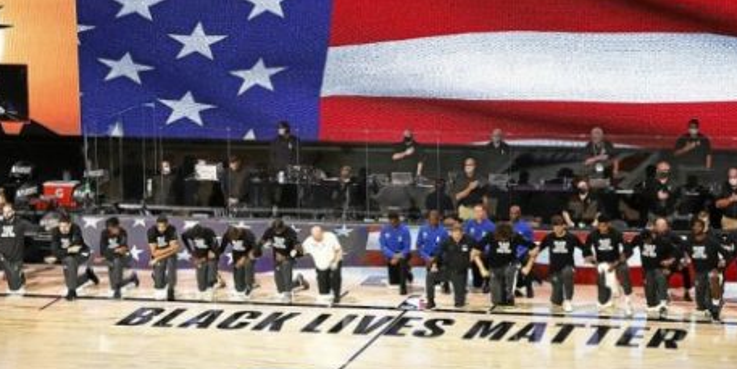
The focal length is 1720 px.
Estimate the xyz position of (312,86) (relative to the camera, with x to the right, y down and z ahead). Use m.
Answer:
(-1.14, -1.99, 34.69)

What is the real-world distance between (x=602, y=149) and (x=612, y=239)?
8.61ft

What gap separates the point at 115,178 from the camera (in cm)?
3396

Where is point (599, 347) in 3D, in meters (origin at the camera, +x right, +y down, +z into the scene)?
(3.59, 2.54, 26.86)

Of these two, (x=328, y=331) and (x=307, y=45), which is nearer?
(x=328, y=331)

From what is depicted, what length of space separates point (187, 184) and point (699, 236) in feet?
33.0

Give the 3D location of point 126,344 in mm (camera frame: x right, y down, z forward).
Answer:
(-3841, 2536, 27200)

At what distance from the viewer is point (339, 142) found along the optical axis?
33.4 meters

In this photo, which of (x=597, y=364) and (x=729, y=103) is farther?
(x=729, y=103)

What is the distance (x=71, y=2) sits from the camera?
35262 mm

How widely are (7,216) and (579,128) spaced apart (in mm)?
11064

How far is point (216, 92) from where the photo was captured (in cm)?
3503

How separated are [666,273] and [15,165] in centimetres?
1403

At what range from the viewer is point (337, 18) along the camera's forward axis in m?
34.4

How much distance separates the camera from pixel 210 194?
32.9m

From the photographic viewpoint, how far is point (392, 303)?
3032 centimetres

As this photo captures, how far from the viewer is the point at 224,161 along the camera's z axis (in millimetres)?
33351

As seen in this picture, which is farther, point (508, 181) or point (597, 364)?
point (508, 181)

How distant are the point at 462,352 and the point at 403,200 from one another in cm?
637

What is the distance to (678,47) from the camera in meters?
33.1

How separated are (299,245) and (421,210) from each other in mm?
2636
